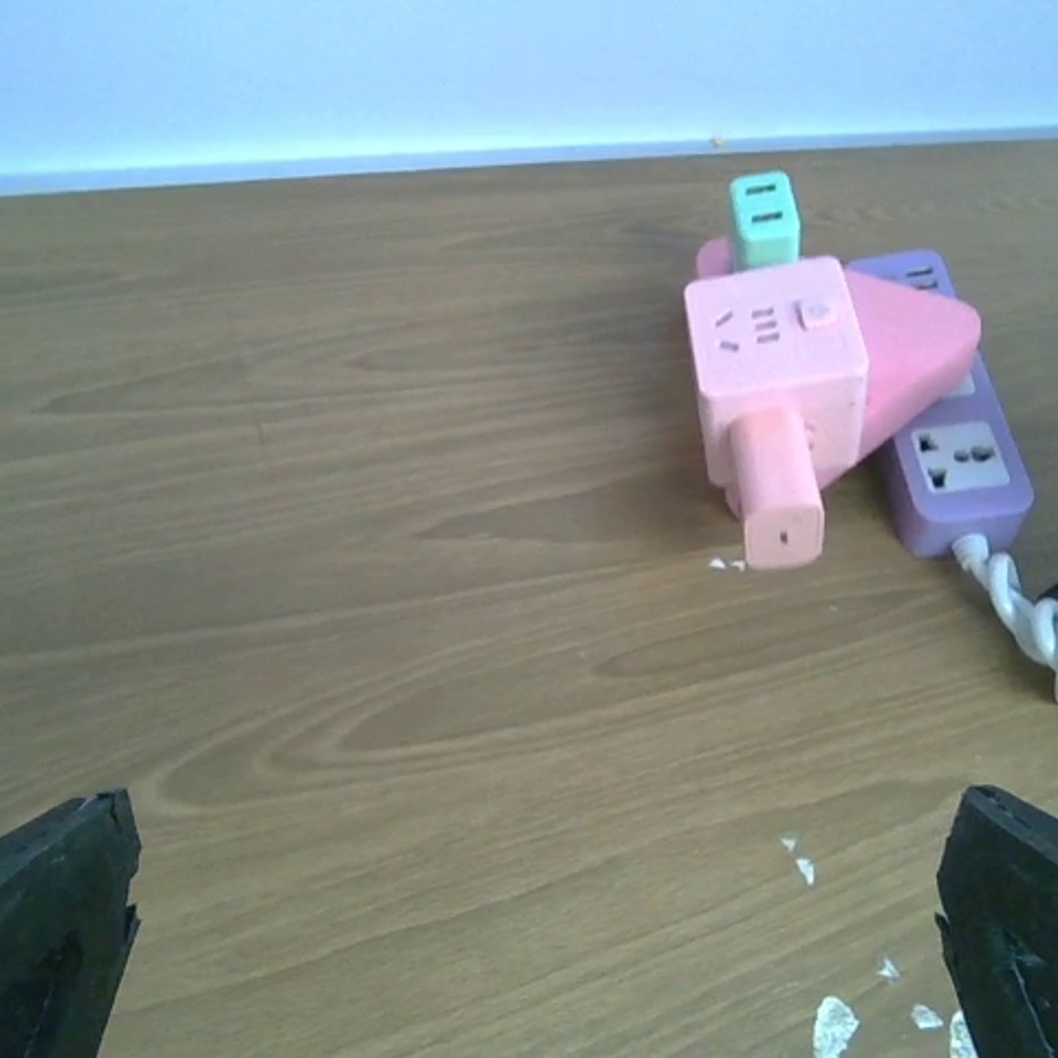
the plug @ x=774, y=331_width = 5.5cm
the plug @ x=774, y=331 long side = 11.0cm
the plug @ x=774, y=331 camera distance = 30.7cm
